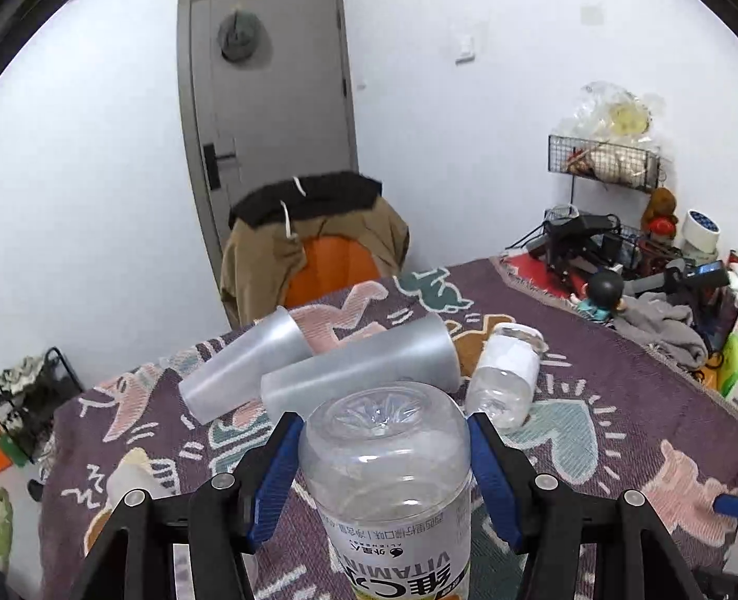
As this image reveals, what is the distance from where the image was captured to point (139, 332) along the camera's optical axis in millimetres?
1359

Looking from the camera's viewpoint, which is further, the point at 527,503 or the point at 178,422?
the point at 178,422

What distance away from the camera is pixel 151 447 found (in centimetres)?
27.7

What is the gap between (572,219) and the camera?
0.46 m

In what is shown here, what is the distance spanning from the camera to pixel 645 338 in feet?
1.06

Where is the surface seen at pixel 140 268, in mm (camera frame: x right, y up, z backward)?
(-1108, 182, -1273)

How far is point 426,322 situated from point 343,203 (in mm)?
763

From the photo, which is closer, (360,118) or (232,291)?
(232,291)

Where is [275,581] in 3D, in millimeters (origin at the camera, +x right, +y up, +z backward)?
(-72, -201, -159)

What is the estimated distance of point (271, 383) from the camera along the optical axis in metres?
0.28

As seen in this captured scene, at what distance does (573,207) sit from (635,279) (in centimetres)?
34.1

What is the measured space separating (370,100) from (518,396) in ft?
5.13

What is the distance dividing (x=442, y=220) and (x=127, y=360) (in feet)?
5.63

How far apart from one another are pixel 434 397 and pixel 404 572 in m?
0.07

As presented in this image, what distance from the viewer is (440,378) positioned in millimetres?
284

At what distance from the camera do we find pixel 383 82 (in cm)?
124.0

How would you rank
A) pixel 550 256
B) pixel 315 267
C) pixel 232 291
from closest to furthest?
pixel 550 256
pixel 232 291
pixel 315 267

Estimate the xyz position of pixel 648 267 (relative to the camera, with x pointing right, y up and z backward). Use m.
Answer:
(0.554, 0.084, -0.461)

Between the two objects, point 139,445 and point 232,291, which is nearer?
point 139,445

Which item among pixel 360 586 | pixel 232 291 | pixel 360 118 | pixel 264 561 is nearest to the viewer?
pixel 360 586

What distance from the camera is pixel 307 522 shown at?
8.15 inches

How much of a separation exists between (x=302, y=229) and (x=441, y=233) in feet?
1.96

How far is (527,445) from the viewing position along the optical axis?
0.25 metres
